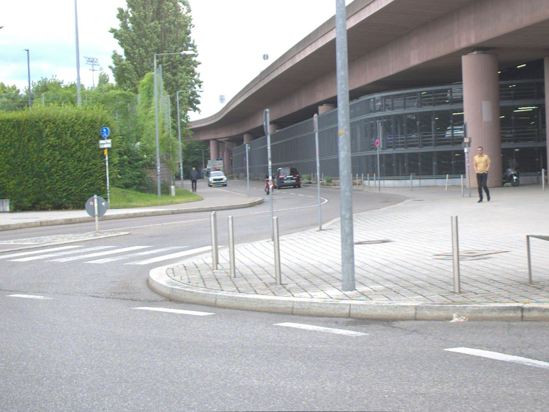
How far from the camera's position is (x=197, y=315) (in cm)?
1434

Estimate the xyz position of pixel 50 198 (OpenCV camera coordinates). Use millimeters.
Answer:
(-8714, -295, 45934)

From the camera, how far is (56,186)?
4595 cm

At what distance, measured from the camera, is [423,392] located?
28.0 feet

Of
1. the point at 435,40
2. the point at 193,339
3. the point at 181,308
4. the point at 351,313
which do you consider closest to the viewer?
the point at 193,339

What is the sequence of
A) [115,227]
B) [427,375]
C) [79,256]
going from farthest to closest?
1. [115,227]
2. [79,256]
3. [427,375]

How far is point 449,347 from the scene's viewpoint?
10900 mm

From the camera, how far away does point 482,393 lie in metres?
8.37

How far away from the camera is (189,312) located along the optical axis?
14.8m

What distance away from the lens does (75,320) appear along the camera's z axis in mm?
14520

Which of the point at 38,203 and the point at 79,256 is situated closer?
the point at 79,256

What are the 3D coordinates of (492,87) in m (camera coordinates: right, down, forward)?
(11.99, -6.45, 64.37)

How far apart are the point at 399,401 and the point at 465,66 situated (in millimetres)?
68863

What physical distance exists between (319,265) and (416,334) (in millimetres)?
7112

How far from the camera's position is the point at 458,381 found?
894cm

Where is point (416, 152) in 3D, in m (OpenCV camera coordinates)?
(9.47, -3.56, 78.07)

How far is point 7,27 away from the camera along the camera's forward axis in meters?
50.6

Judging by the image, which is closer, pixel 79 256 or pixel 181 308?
pixel 181 308

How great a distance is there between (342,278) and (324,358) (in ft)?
20.7

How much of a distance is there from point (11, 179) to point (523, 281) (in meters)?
32.8

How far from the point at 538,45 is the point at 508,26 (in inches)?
204

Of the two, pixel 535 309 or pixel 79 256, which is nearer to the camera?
pixel 535 309

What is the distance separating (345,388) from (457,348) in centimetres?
228
